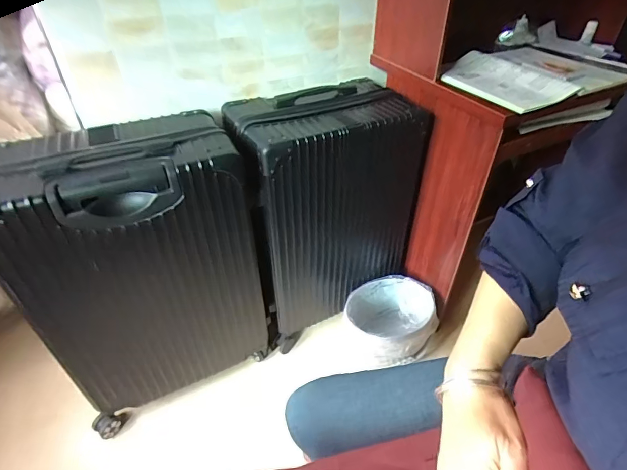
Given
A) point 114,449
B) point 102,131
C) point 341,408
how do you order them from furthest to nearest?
1. point 114,449
2. point 102,131
3. point 341,408

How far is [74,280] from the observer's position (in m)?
0.71

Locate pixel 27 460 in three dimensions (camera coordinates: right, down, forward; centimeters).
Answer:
(-64.9, 51.6, 92.7)

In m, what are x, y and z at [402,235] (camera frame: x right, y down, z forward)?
(0.267, 0.001, 1.146)

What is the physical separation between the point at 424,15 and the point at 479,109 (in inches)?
10.05

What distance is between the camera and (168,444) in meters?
0.99

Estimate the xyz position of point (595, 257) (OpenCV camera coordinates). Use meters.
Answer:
(0.163, 0.013, 0.217)

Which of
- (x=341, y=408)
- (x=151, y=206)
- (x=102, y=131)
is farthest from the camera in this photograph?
(x=102, y=131)

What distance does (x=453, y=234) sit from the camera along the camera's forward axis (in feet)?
3.27

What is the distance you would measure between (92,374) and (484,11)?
1.12 m

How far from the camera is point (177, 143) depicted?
2.440ft

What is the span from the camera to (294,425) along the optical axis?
571 mm

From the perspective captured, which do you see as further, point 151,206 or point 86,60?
point 86,60

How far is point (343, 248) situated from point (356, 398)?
0.60 m

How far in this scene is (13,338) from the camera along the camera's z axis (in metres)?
1.18

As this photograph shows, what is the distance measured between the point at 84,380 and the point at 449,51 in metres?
1.05

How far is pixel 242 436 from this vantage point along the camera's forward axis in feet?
3.44

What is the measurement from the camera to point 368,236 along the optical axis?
3.604 ft

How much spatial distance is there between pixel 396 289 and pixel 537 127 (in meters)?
0.56

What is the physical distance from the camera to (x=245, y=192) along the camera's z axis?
762mm

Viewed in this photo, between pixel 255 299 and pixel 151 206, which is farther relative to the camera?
pixel 255 299

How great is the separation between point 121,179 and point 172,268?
219 mm

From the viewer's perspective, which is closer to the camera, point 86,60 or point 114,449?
point 86,60
